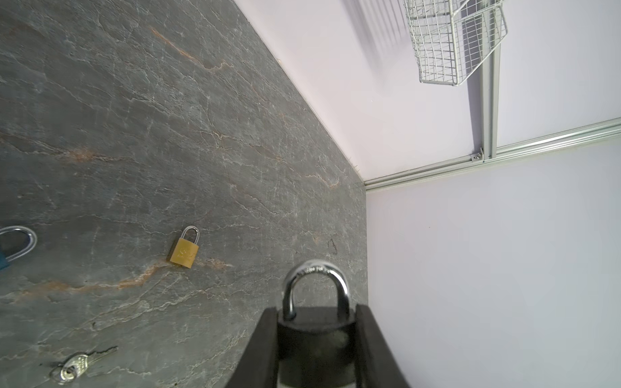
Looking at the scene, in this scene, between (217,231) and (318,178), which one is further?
(318,178)

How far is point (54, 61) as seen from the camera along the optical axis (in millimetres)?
193

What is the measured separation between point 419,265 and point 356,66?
1.808 ft

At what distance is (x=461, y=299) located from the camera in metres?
0.603

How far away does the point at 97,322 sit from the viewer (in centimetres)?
18.6

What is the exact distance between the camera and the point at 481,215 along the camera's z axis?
663mm

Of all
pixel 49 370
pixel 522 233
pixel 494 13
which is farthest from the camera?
pixel 522 233

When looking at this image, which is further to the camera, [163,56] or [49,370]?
[163,56]

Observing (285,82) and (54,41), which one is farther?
(285,82)

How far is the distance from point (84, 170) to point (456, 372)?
77.3 cm

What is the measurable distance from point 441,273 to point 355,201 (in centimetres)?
31.1

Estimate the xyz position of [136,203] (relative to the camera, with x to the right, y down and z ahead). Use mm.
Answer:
(-171, 9, 224)

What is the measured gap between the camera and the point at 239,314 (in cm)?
29.9

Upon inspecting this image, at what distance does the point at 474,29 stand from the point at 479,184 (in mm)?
441

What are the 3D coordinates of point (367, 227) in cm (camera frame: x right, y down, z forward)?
(20.3, 10.9, 80.4)

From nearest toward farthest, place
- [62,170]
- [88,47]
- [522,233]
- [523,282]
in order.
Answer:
[62,170] → [88,47] → [523,282] → [522,233]

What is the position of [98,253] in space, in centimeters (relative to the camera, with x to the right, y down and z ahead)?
(-18.1, 4.8, 19.5)

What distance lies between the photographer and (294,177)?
46.5 cm

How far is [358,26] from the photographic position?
46.0cm

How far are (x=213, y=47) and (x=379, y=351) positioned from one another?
0.411 meters

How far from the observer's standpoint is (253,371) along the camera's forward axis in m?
0.061

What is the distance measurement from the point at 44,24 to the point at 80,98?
0.058 m

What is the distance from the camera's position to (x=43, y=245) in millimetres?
170
